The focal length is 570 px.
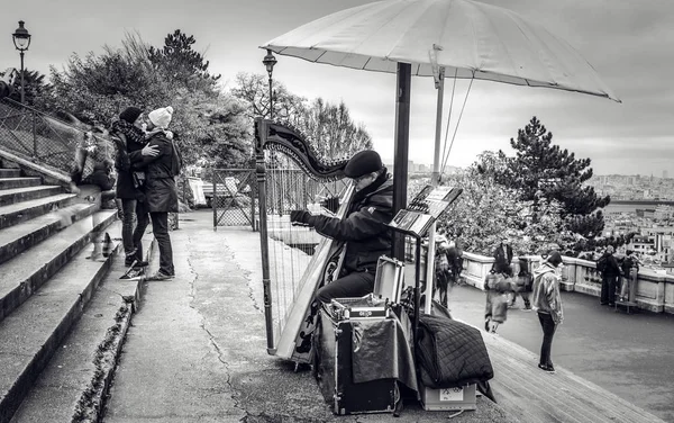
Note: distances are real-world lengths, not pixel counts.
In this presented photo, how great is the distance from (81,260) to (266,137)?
10.6ft

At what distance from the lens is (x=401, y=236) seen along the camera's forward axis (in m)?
4.06

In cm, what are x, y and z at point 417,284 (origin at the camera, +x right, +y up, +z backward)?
(52, -47, -370)

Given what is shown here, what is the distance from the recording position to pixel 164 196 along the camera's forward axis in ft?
20.7

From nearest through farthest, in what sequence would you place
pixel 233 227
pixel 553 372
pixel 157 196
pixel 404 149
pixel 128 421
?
1. pixel 128 421
2. pixel 404 149
3. pixel 157 196
4. pixel 553 372
5. pixel 233 227

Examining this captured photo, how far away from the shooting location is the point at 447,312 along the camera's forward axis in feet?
15.5

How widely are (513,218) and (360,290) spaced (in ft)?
111

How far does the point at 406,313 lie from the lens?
3924mm

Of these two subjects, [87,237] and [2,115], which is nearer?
[87,237]

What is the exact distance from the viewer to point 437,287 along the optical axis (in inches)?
568

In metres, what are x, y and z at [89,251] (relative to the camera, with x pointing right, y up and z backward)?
(-2.91, -0.47, -6.68)

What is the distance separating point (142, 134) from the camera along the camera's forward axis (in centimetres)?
618

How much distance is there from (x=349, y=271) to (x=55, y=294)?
230cm

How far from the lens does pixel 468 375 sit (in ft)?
11.8

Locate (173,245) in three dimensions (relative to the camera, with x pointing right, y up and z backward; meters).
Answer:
(-3.12, -0.65, -10.84)

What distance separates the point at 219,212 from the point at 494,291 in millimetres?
9860

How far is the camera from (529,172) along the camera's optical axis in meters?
42.1

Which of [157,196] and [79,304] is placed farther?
[157,196]

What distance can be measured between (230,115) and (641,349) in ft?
73.6

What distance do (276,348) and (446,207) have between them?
5.81 ft

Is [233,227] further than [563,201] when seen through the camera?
No

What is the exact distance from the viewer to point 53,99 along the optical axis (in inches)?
837

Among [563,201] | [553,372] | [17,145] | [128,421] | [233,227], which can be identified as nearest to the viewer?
[128,421]
